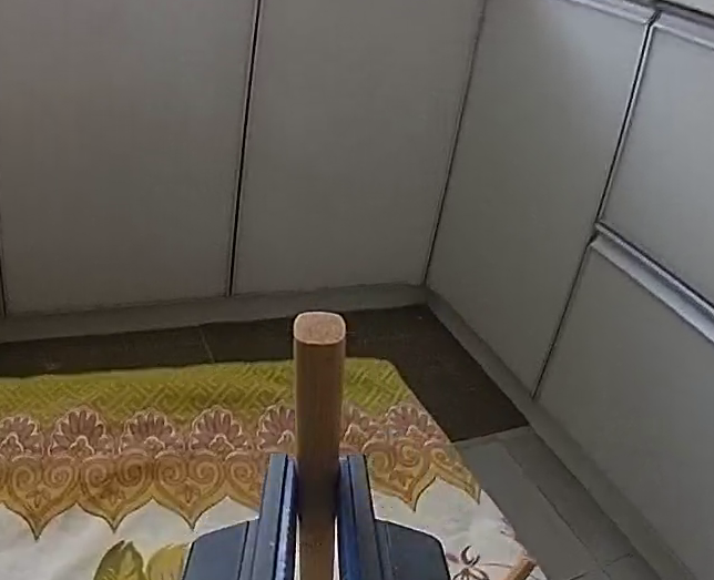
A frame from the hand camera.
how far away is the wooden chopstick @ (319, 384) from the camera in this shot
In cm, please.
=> 10.6
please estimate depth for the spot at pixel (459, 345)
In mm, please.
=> 1362
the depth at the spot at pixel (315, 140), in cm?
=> 113.1
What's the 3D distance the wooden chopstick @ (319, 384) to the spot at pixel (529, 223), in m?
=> 1.025
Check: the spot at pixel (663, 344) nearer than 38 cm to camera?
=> No.
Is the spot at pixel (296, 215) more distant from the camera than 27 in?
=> Yes.
